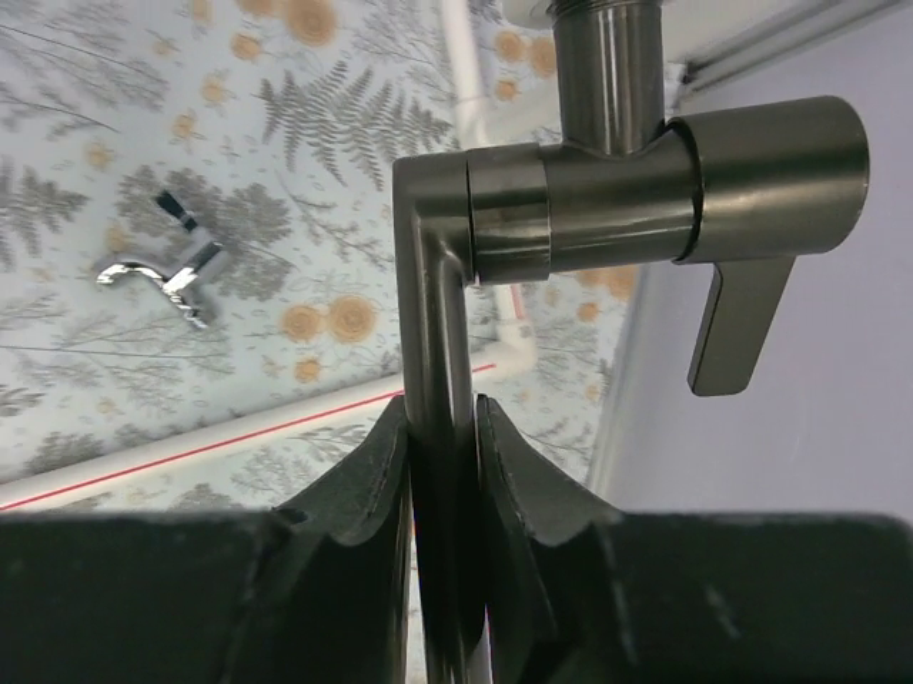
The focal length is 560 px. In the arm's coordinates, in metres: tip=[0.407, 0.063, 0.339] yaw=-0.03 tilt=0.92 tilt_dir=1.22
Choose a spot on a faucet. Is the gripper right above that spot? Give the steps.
Faucet: at (739, 191)
Going straight down, the gripper lands at: (294, 354)
Gap right in the image ≈ 0.038 m
Gap up in the image ≈ 0.048 m
Image right, in the arm's axes = (cos(yaw), sin(yaw)) = (cos(-0.03), sin(-0.03)) = (1.000, -0.030)
Image up, in the arm's axes = (-sin(yaw), cos(yaw)) = (0.030, 1.000)
Move = gap right · image right + gap up · image up = 0.038 · (1.000, -0.030) + 0.048 · (0.030, 1.000) = (0.039, 0.047) m
Target = tip + move = (0.407, 0.063) + (0.039, 0.047) = (0.446, 0.110) m
Length of the move = √(0.039² + 0.047²) = 0.061 m
Lined up (within 0.02 m)? 0.061 ≥ 0.02, so no
